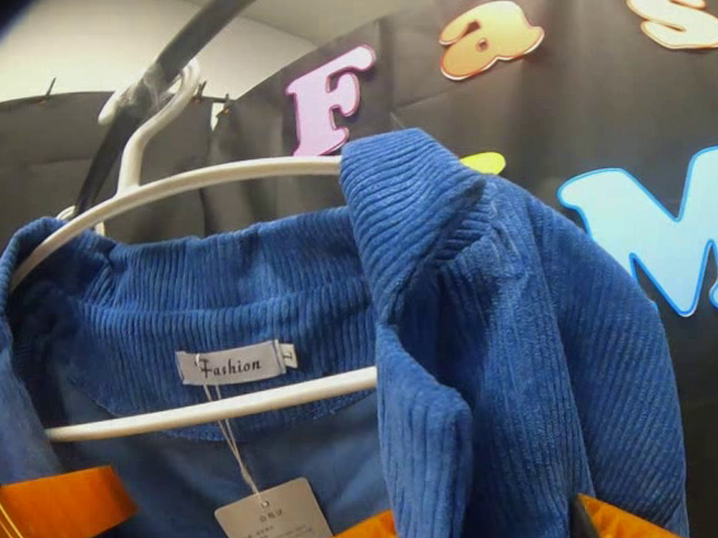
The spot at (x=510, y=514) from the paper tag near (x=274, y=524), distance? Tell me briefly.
Looks like 0.103 metres.
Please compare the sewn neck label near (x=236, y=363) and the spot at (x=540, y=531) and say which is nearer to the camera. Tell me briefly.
Should be the spot at (x=540, y=531).
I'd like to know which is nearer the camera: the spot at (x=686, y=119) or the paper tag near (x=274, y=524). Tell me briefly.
Looks like the paper tag near (x=274, y=524).
